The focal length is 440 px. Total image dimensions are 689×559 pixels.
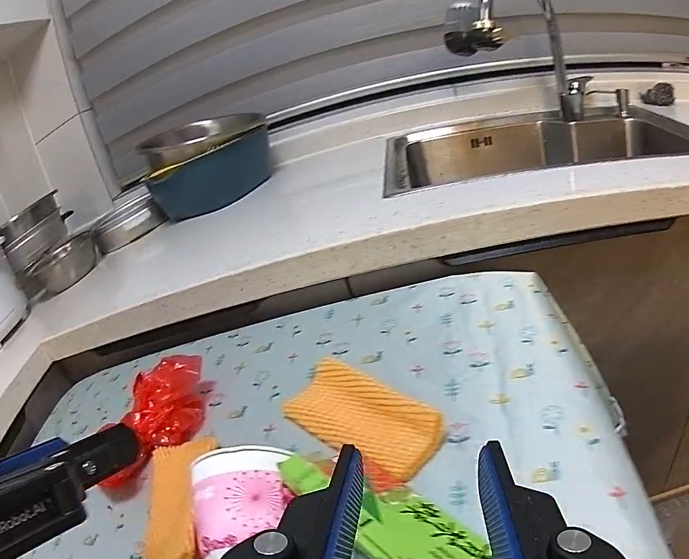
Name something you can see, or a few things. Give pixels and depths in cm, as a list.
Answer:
- flowered table (489, 325): 38.5 cm

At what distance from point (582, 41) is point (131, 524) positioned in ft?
3.928

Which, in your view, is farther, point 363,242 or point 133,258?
point 133,258

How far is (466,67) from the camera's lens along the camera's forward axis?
0.923 m

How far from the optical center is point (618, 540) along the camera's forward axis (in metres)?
0.177

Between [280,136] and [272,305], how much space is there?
0.605 metres

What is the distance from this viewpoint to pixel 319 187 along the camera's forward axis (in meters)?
0.721

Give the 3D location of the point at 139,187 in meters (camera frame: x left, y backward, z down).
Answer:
(0.562, -1.111, -0.264)

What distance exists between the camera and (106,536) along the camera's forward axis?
30.3 centimetres

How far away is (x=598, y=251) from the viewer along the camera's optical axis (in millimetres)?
464

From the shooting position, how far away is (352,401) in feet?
1.104

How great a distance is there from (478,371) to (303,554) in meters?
0.286

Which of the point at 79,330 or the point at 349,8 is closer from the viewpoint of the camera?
the point at 79,330

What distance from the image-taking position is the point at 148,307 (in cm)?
53.8

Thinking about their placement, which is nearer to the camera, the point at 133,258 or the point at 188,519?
the point at 188,519

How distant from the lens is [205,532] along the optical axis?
23.7cm

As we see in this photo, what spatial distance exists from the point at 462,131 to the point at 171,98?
704mm

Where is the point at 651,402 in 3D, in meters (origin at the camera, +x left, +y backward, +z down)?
(-0.491, -0.574, 0.185)
